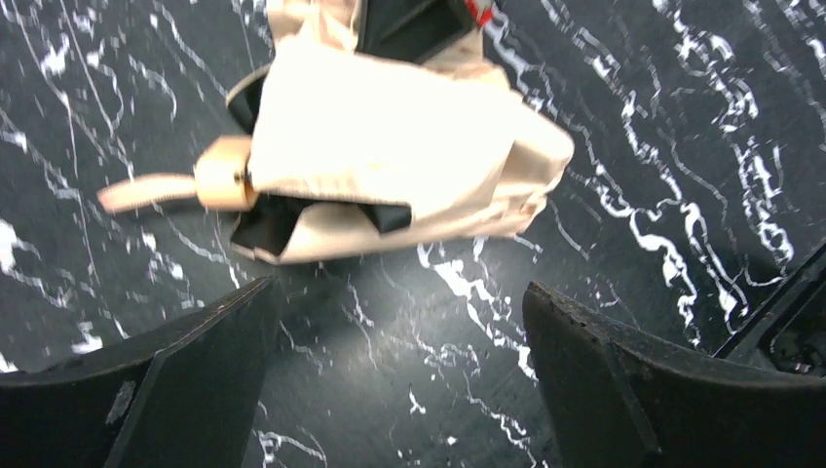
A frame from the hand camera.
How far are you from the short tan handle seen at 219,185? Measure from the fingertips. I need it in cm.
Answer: 10.8
